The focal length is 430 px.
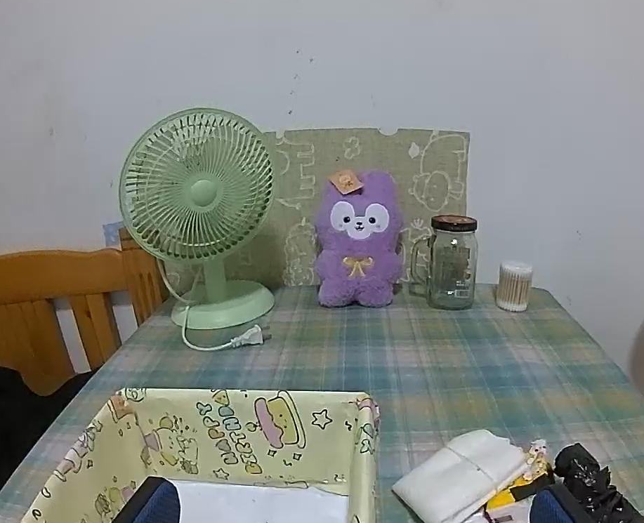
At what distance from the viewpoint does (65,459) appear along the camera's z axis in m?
0.218

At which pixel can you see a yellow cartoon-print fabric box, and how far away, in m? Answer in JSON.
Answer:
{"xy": [221, 437], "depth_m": 0.290}

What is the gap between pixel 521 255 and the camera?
0.739 meters

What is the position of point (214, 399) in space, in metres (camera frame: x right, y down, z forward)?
(-0.077, 0.094, 0.287)

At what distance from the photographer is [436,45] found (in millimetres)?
655

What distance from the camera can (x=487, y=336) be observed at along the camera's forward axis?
559 millimetres

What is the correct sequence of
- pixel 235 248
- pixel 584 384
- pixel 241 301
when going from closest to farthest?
pixel 584 384
pixel 235 248
pixel 241 301

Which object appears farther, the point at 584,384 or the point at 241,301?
the point at 241,301

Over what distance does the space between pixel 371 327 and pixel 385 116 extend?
356 mm

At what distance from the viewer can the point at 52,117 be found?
0.720 metres

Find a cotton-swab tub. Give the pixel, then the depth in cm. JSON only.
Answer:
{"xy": [514, 286], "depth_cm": 63.3}

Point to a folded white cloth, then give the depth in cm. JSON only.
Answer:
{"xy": [464, 476], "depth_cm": 26.4}

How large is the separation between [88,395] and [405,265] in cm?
55.4

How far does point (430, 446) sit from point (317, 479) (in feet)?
0.399

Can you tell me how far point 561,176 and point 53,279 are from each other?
3.312ft

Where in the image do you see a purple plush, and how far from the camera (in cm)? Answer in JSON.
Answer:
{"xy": [357, 241], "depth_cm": 65.9}

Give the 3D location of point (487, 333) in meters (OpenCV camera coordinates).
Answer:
(0.231, 0.096, 0.569)

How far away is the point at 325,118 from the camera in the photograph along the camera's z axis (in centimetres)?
70.5

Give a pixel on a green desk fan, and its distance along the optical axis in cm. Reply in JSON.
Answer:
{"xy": [201, 211], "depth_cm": 54.3}

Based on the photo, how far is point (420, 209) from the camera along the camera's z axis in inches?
29.00

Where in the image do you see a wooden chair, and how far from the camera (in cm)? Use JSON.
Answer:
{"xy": [17, 306], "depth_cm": 81.2}

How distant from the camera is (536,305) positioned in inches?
26.12
